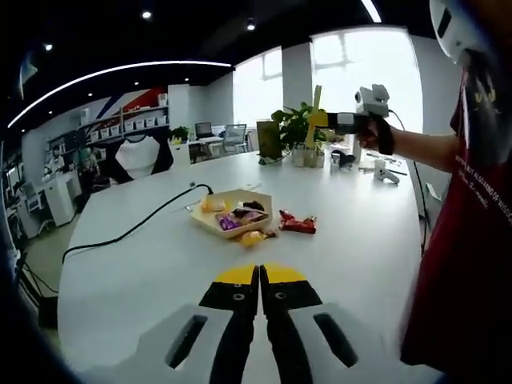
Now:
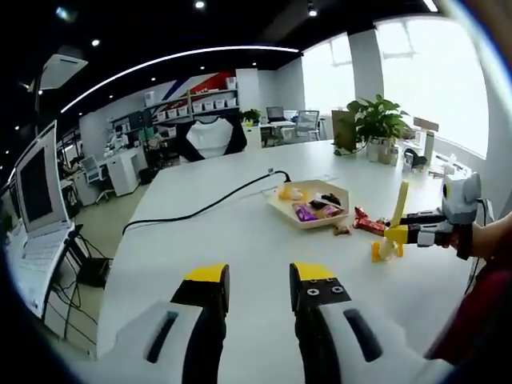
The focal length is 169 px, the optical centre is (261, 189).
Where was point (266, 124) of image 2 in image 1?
[195, 141]
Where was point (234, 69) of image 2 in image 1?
[167, 85]
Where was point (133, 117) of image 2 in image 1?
[68, 137]
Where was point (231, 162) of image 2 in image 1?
[158, 181]
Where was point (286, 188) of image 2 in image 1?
[209, 200]
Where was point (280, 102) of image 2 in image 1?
[209, 117]
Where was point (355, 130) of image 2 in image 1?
[279, 138]
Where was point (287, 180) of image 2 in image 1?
[210, 192]
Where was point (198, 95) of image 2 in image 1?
[130, 113]
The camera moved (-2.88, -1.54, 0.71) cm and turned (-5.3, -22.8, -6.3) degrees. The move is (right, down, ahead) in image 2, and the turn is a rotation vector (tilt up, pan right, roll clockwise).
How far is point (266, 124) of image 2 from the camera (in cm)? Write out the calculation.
Same point in image 1: (195, 141)
Lens distortion: too large to triangulate
Depth by eye ≈ 296.0 cm
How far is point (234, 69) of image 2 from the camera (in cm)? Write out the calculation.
Same point in image 1: (167, 85)
Lens distortion: too large to triangulate
Depth by eye ≈ 413.9 cm
